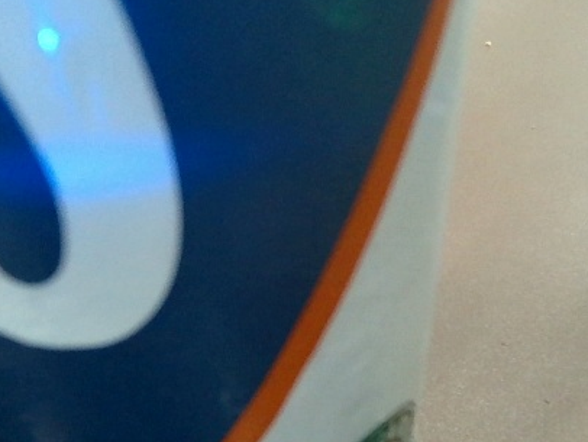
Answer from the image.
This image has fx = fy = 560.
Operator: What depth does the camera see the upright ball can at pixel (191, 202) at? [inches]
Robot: 2.4 in
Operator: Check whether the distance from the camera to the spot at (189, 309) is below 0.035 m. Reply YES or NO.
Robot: NO
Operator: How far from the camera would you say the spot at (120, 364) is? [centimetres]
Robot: 6.5 cm
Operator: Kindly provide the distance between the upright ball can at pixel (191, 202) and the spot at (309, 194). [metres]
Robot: 0.013 m
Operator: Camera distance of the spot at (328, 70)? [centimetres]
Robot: 6.1 cm
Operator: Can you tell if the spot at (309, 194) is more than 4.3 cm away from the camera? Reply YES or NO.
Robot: YES
